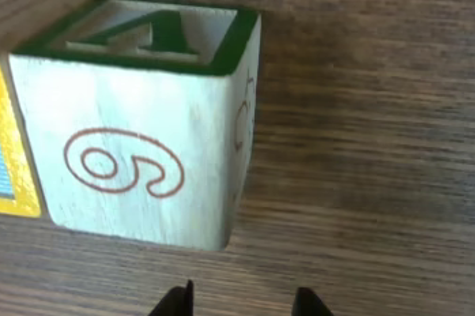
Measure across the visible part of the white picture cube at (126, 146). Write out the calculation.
Physical span ≈ 3.9 cm
Edges: (118, 236), (141, 0)
Span in pixels = √((141 - 118)² + (236 - 0)²) = 237 px
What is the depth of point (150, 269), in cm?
11.8
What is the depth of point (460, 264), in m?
0.099
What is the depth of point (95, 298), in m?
0.129
